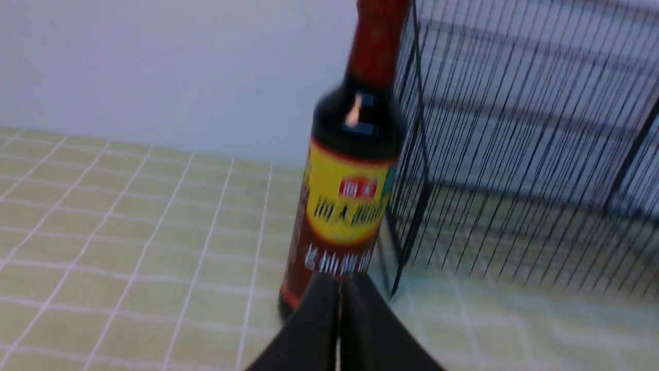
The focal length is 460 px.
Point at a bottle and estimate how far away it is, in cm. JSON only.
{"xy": [358, 129], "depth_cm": 28.1}
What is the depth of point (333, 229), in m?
0.309
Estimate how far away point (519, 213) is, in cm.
61.3
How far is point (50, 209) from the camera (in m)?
0.430
